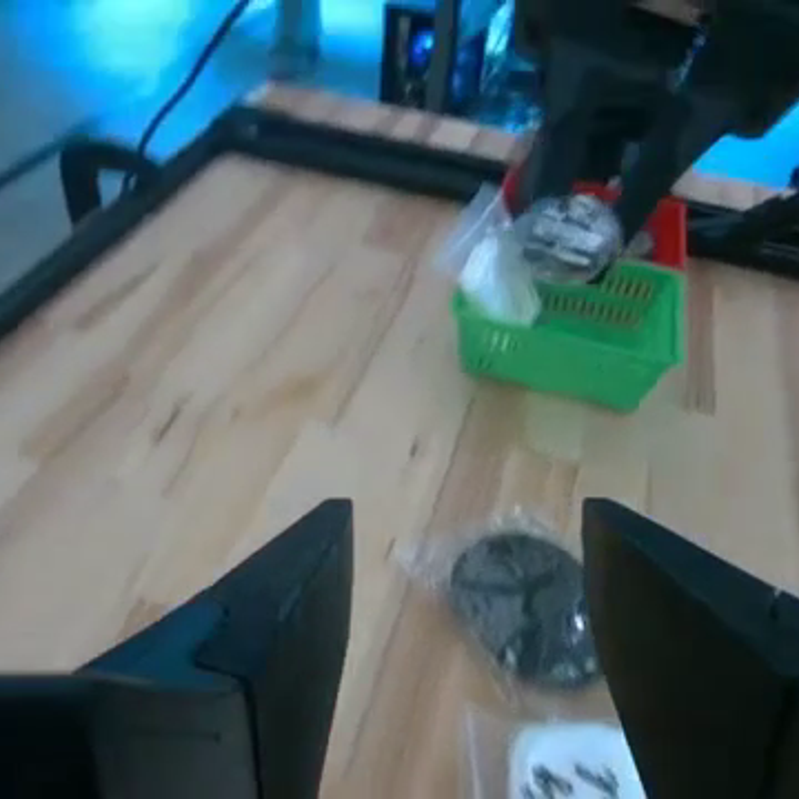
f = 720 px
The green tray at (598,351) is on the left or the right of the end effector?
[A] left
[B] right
B
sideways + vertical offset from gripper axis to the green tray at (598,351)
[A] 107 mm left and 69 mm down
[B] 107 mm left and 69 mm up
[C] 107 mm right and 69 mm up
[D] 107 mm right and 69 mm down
D
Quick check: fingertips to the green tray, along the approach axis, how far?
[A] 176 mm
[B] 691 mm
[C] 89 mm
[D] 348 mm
D
